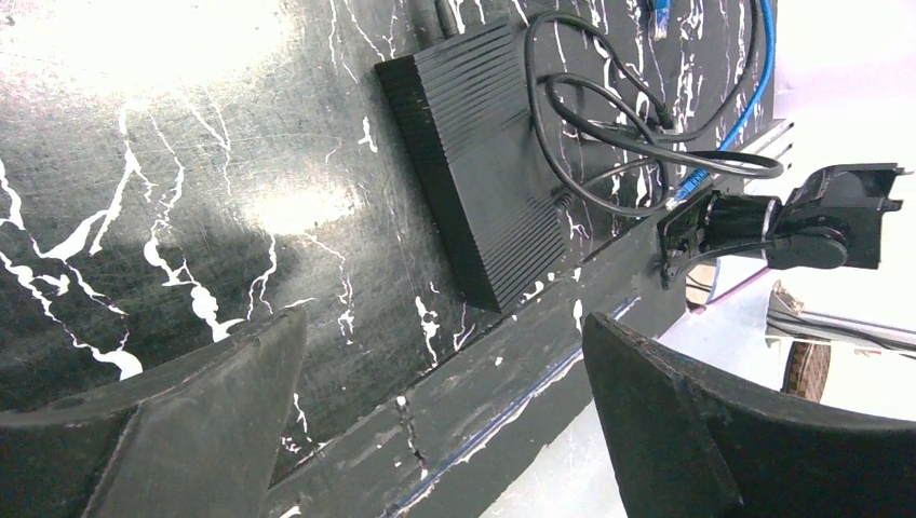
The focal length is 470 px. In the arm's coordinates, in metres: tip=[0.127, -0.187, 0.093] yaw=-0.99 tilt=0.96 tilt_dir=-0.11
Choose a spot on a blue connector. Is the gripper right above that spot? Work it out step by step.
Blue connector: pixel (691, 182)
Going straight down, the gripper lands at: (318, 275)
Error right in the picture ≈ 0.355 m
Error up in the picture ≈ 0.038 m
Picture right, in the arm's axes = (cos(yaw), sin(yaw)) = (cos(-0.99), sin(-0.99)) = (0.549, -0.836)
Picture up, in the arm's axes = (-sin(yaw), cos(yaw)) = (0.836, 0.549)
Move = error right · picture right + error up · picture up = 0.355 · (0.549, -0.836) + 0.038 · (0.836, 0.549) = (0.227, -0.276) m
Goal = tip + move = (0.127, -0.187) + (0.227, -0.276) = (0.354, -0.463) m
Distance to move = √(0.227² + (-0.276)²) = 0.357 m
Lined up (within 0.02 m)? 0.357 ≥ 0.02, so no
